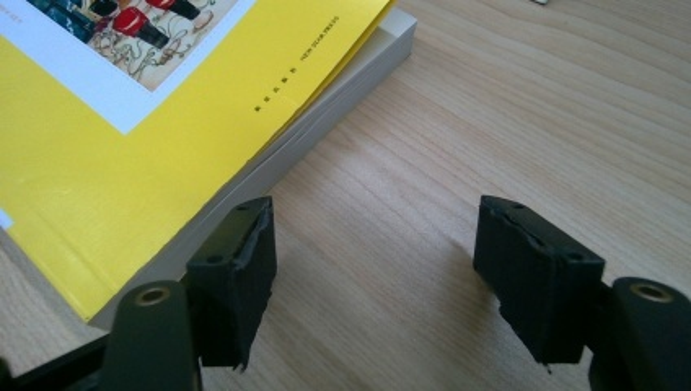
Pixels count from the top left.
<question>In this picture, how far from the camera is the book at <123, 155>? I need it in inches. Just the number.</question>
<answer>4.1</answer>
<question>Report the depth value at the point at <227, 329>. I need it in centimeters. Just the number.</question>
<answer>6.3</answer>
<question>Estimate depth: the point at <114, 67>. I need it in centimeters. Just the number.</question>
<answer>11.8</answer>
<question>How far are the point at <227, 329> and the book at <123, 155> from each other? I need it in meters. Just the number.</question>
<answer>0.070</answer>
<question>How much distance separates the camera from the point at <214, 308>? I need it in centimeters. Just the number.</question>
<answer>6.2</answer>
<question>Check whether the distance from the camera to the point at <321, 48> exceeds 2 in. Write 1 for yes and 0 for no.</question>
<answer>1</answer>
